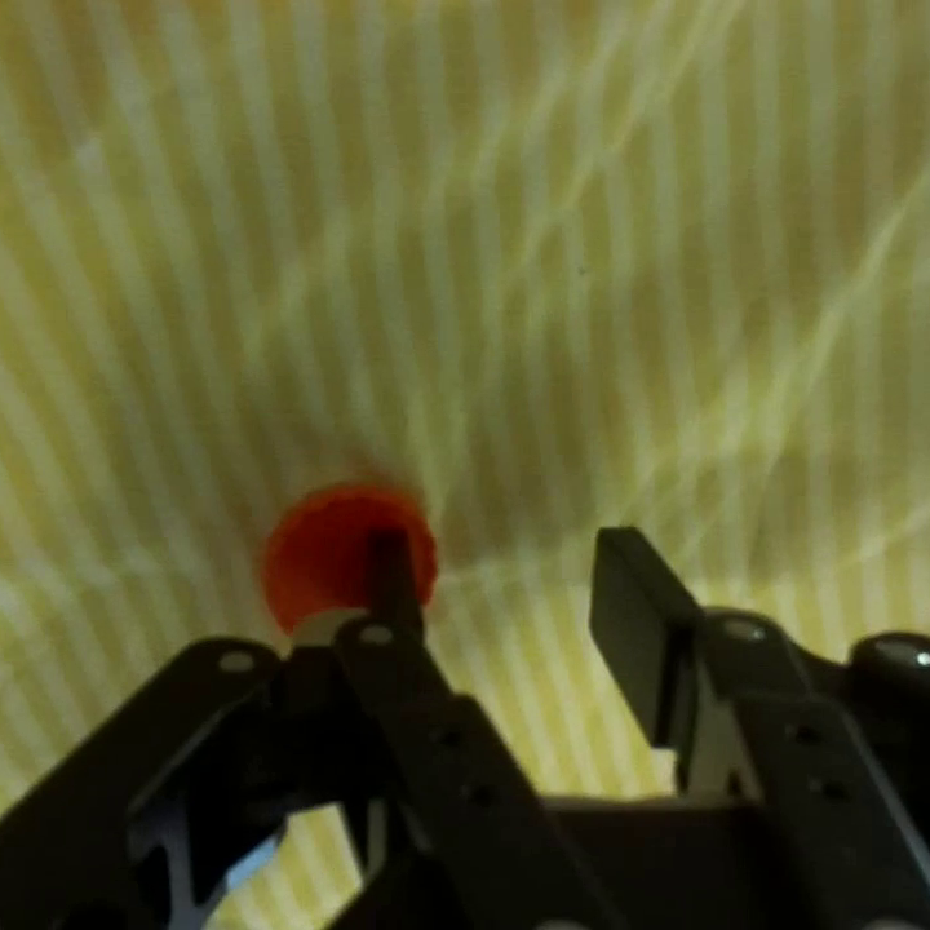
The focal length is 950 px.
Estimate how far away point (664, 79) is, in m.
0.137
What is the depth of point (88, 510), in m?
0.155
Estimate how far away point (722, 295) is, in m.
0.155
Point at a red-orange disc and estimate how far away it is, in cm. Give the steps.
Pixel: (313, 554)
Opposite edges: (261, 571), (430, 533)
Size in the image = √((430 − 261)² + (571 − 533)²) = 173 px
Real size ≈ 3.0 cm
Distance = focal length × real size ÷ size in the image = 950 × 3.0 ÷ 173 = 16.5 cm
